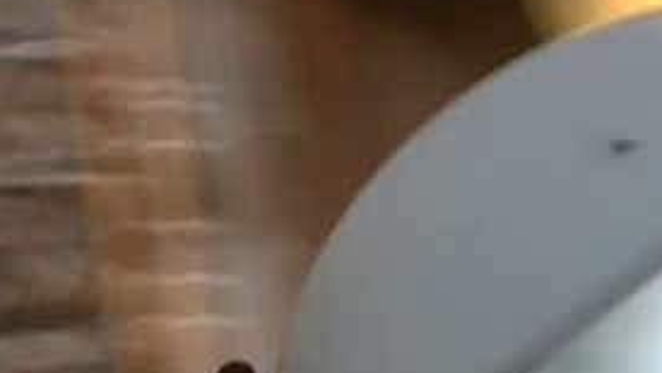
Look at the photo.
Question: I need to know: is point (453,314) over 12 centimeters from the camera? Write 1 for yes and 0 for no.
Answer: 0

Question: Check whether the distance from the camera to point (497,265) exceeds 3 centimeters. Write 1 for yes and 0 for no.
Answer: 1

Question: What's the depth to point (8,227)?
Answer: 29.8 centimeters

Question: Between point (388,6) and point (453,314), how far is it?
Answer: 24.1 centimeters

Question: Along the viewing direction, how far away is point (388,6)?
Answer: 29.4 centimeters

Question: How far from the camera would you say point (152,297) is?
Answer: 29.5 centimeters

